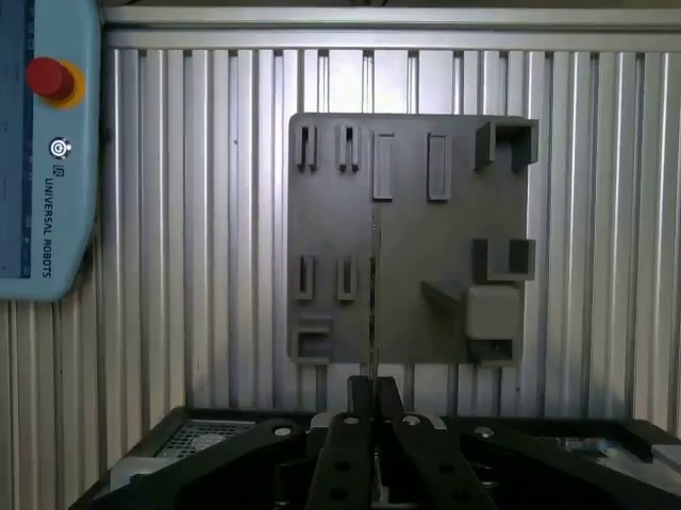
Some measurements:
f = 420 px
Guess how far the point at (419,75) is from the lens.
In camera coordinates, the point at (419,75) has a depth of 36.7 cm.

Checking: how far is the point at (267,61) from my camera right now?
The point at (267,61) lies at roughly 36.7 cm from the camera.

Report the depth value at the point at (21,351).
The estimated depth of the point at (21,351) from the camera is 37.6 cm.

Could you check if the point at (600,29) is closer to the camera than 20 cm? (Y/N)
N.

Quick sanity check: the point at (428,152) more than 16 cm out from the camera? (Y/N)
Y.

